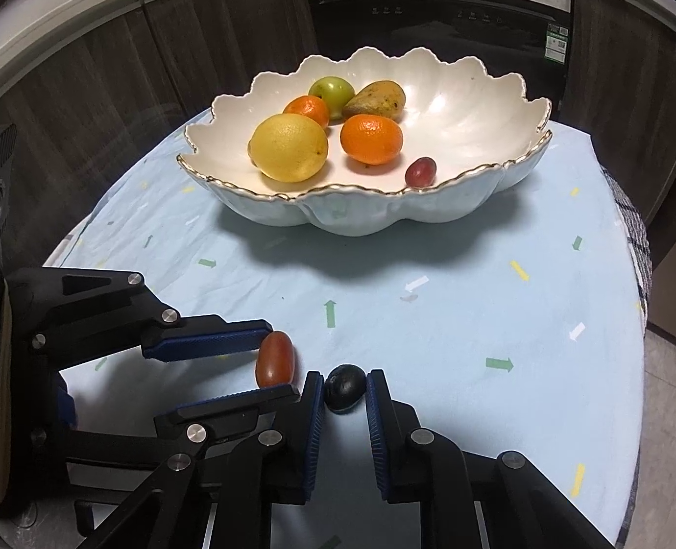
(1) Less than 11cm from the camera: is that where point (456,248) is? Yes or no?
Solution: no
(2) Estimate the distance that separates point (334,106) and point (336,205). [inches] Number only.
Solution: 7.7
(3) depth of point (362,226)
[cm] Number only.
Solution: 14.6
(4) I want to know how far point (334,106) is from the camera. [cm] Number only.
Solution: 26.5
